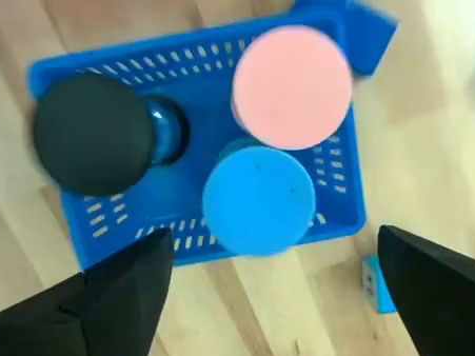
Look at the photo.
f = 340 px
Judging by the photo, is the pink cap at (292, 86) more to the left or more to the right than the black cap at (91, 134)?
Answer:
right
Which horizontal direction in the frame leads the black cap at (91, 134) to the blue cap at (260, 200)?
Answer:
right
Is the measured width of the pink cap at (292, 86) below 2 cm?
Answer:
no
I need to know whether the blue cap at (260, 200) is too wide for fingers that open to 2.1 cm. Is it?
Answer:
yes
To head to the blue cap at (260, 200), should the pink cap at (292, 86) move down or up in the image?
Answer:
down
